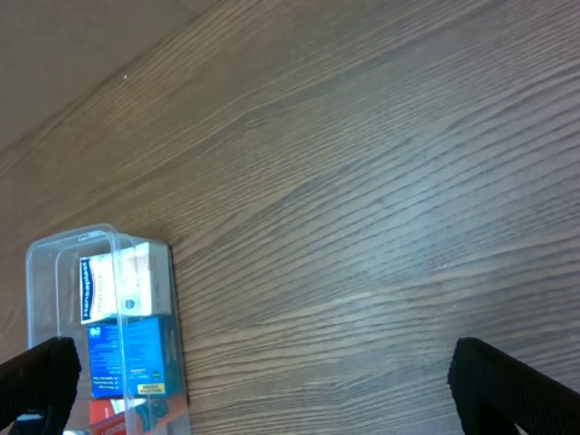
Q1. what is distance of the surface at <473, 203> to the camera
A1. 349 millimetres

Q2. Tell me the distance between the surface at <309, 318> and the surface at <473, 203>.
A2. 182 millimetres

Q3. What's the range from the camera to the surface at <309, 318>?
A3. 390 millimetres

